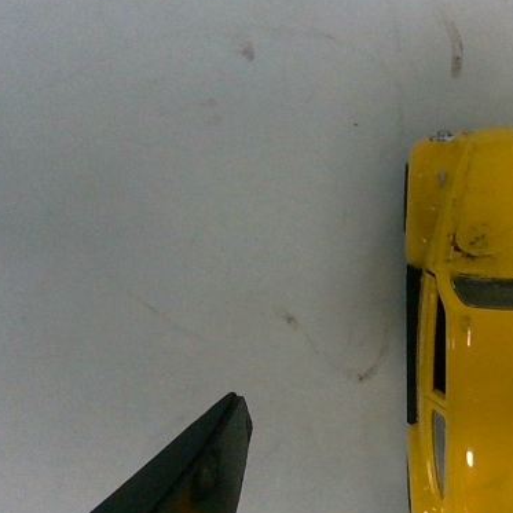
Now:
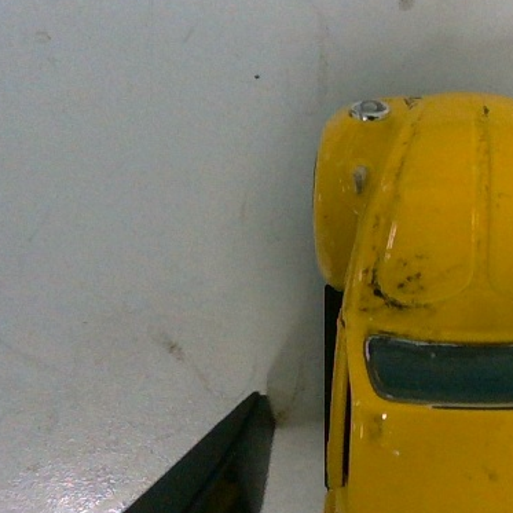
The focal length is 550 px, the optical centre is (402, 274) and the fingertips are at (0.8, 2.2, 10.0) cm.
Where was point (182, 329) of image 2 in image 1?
[297, 305]
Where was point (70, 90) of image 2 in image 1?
[227, 137]
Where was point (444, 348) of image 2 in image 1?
[503, 282]
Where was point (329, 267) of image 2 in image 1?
[416, 245]
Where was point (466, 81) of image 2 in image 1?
[500, 123]
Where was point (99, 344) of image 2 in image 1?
[236, 318]
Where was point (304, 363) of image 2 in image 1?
[388, 329]
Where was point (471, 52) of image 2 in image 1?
[501, 104]
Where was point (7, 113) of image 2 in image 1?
[183, 154]
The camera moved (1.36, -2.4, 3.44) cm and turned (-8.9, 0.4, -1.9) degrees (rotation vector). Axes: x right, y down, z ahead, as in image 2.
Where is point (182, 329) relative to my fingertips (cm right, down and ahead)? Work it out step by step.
Same point in image 1: (297, 305)
Lens distortion: small
With the camera's turn undone = (297, 305) rotated by (8.9, -0.4, 1.9) degrees = (293, 216)
Disparity in y = 216 - 329 = -113 px
Pixels from centre = 216 - 274 = -58 px
Depth = (focal length * move down - pixels from centre * move ahead) / disparity = (550 * (-2.4) - (-58) * 3.44) / (-113) = (-1320 - (-199.52)) / (-113) = -1120.48 / (-113) = 9.9 cm
Right of the camera = (x - centre x) * depth / focal length = (182 - 402) * 9.9 / 550 = -4.0 cm
Down from the camera = (y - centre y) * depth / focal length = (329 - 274) * 9.9 / 550 = 1.0 cm
From the fingertips = (right, down, depth) - fingertips = (-4.0, 1.0, 9.9) - (0.8, 2.2, 10.0) = (-4.8, -1.2, -0.1) cm
Between the fingers? maybe
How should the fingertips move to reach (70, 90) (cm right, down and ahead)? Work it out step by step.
Same point in image 1: (227, 137)
Lens distortion: small
With the camera's turn undone = (227, 137) rotated by (8.9, -0.4, 1.9) degrees = (220, 35)
Disparity in x = 220 - 70 = 150 px
Pixels from centre = 220 - 402 = -182 px
Depth = (focal length * move right - pixels from centre * move ahead) / disparity = (550 * 1.36 - (-182) * 3.44) / 150 = (748 - (-626.08)) / 150 = 1374.08 / 150 = 9.2 cm
Right of the camera = (x - centre x) * depth / focal length = (70 - 402) * 9.2 / 550 = -5.6 cm
Down from the camera = (y - centre y) * depth / focal length = (90 - 274) * 9.2 / 550 = -3.1 cm
From the fingertips = (right, down, depth) - fingertips = (-5.6, -3.1, 9.2) - (0.8, 2.2, 10.0) = (-6.4, -5.3, -0.8) cm
Between the fingers? no
